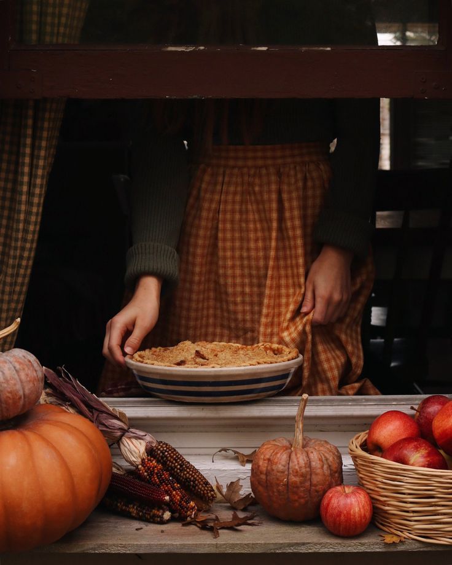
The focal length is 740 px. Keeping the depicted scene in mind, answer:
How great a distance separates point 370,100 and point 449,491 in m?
1.15

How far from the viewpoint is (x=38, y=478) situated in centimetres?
140

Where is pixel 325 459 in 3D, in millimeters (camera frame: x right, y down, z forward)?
(202, 361, 1508)

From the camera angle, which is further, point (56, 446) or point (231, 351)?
point (231, 351)

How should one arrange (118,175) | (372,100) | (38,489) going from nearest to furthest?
(38,489) → (372,100) → (118,175)

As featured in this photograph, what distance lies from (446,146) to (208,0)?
17.5ft

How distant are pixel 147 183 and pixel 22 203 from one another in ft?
1.38

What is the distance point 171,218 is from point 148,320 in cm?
32

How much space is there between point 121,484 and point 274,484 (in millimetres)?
343

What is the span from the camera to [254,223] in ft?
6.93

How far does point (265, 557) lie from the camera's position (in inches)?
59.5

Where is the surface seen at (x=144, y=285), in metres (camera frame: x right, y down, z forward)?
(-0.22, 0.01, 1.99)

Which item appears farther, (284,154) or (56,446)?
(284,154)

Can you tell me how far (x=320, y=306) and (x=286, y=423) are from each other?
0.34 m

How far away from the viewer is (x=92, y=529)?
4.98 ft

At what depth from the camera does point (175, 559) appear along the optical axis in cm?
154

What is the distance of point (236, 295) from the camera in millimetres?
2115

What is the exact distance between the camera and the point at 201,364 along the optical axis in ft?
5.79

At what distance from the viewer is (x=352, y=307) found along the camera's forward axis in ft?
6.91

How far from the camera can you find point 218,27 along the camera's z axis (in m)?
1.68

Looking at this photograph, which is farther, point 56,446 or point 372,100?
point 372,100

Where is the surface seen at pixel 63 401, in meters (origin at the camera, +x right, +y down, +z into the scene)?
(-0.38, 0.28, 1.73)

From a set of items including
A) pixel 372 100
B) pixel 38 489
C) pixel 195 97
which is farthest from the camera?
pixel 372 100
